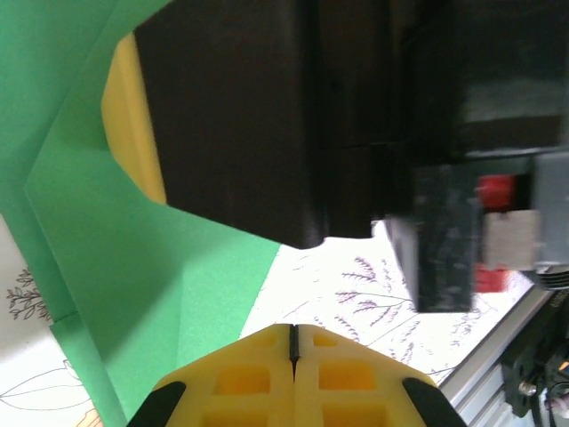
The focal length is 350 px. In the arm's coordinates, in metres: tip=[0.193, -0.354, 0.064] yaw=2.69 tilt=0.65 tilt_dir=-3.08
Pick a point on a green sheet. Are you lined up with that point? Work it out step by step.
Green sheet: at (148, 285)
Spot straight below the gripper: (223, 288)
Gap right in the image ≈ -0.027 m
Gap up in the image ≈ 0.007 m
Image right, in the arm's axes = (cos(yaw), sin(yaw)) = (cos(2.69), sin(2.69)) = (-0.900, 0.436)
Image up, in the arm's axes = (-sin(yaw), cos(yaw)) = (-0.436, -0.900)
Move = gap right × image right + gap up × image up = -0.027 × (-0.900, 0.436) + 0.007 × (-0.436, -0.900) = (0.021, -0.018) m
Goal = tip + move = (0.193, -0.354) + (0.021, -0.018) = (0.214, -0.372) m
Length of the move = √(0.021² + (-0.018)²) = 0.028 m
Lined up (within 0.02 m)? 0.028 ≥ 0.02, so no
